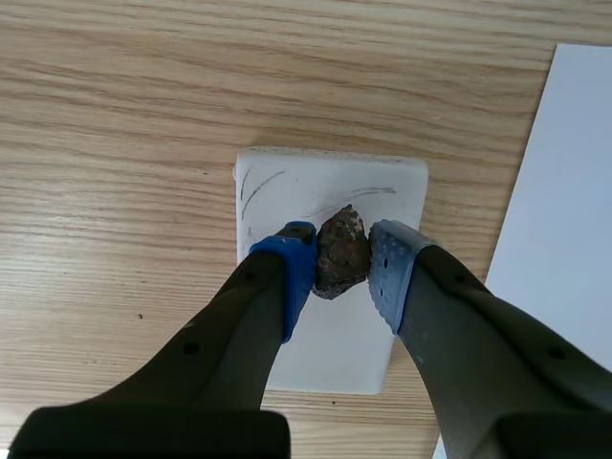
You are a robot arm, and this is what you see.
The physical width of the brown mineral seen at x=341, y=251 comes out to 1.9 cm.
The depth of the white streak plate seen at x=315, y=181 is 11.9 cm.
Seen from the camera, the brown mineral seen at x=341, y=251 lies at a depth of 13.4 cm.
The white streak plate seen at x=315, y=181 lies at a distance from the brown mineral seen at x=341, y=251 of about 2.9 cm.
